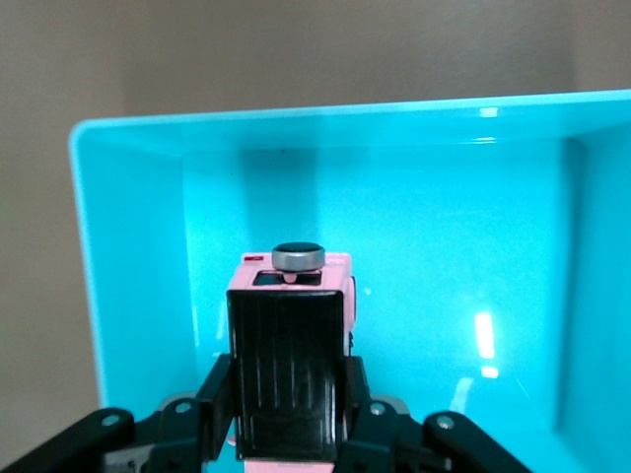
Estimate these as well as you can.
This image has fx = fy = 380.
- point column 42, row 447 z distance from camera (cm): 10.1
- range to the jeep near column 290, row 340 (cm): 13.9
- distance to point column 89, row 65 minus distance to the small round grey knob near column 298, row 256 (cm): 15.3
